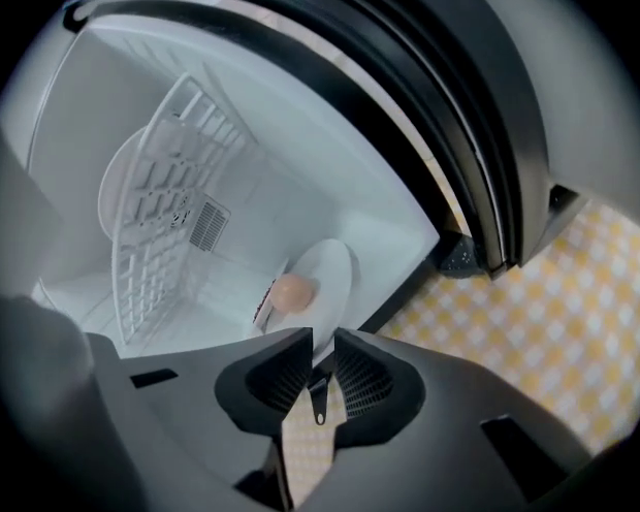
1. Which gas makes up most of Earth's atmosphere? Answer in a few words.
Mostly nitrogen.
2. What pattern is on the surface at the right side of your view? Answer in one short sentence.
It has a yellow and white checked pattern.
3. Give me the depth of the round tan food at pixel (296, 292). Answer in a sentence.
The estimated depth of the round tan food at pixel (296, 292) from the camera is 0.151 metres.
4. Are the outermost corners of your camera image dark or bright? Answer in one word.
Dark
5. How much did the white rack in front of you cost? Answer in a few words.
I can't tell from a photo.
